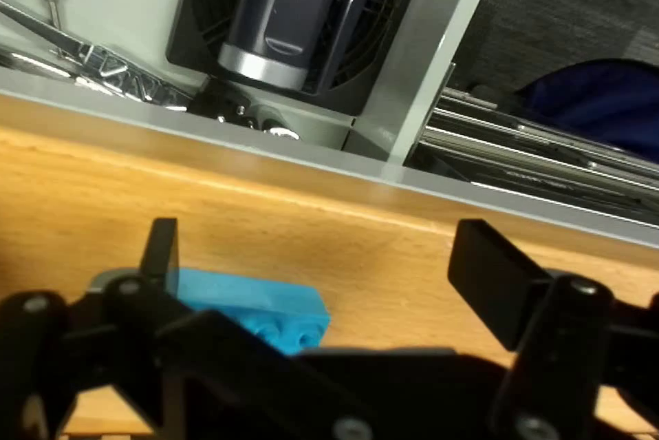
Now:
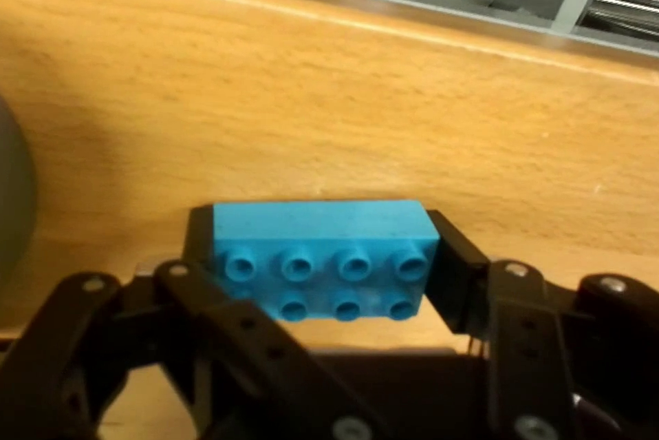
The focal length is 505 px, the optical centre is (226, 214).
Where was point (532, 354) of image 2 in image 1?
on the gripper
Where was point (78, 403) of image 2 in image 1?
on the gripper
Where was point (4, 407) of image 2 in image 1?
on the gripper
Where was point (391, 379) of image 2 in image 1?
on the gripper
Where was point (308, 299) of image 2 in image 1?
hidden
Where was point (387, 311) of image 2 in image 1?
hidden
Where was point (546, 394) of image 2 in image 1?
on the gripper
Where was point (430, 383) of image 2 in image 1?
on the gripper
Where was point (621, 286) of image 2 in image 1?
on the gripper
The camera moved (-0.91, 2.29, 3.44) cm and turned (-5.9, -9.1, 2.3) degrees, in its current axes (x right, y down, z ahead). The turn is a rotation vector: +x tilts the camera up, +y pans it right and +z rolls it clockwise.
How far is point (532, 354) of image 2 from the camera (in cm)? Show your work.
Same point in image 1: it moves with the camera, so can't triangulate
Depth by eye ≈ 8.6 cm
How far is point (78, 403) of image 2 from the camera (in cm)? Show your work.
Same point in image 1: it moves with the camera, so can't triangulate
Depth by eye ≈ 9.1 cm
